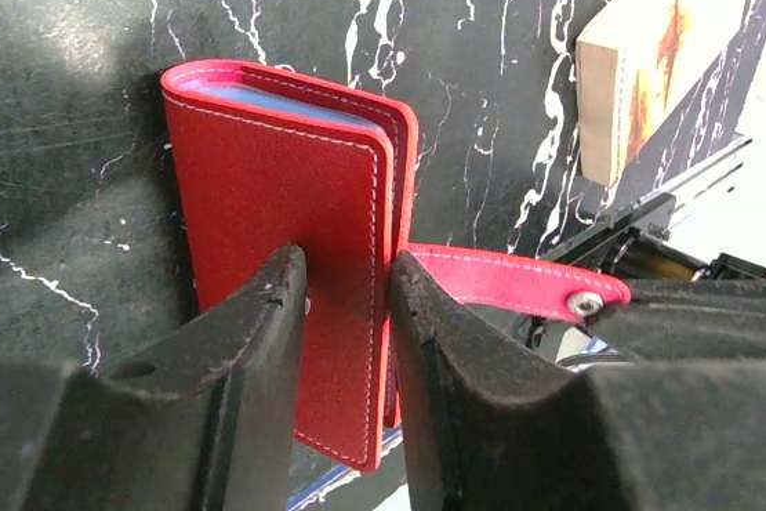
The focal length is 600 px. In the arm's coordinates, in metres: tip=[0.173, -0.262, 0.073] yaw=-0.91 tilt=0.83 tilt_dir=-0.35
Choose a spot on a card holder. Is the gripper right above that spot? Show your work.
Card holder: at (293, 144)
Where the gripper would land: (344, 256)
Gap right in the picture ≈ -0.007 m
Gap up in the picture ≈ 0.030 m
Picture right, in the arm's axes = (cos(yaw), sin(yaw)) = (cos(-0.91), sin(-0.91)) = (0.614, -0.790)
Picture up, in the arm's axes = (-sin(yaw), cos(yaw)) = (0.790, 0.614)
Move = gap right × picture right + gap up × picture up = -0.007 × (0.614, -0.790) + 0.030 × (0.790, 0.614) = (0.019, 0.024) m
Goal = tip + move = (0.173, -0.262) + (0.019, 0.024) = (0.192, -0.238) m
Distance to move = √(0.019² + 0.024²) = 0.031 m
Lined up (within 0.02 m)? 0.031 ≥ 0.02, so no
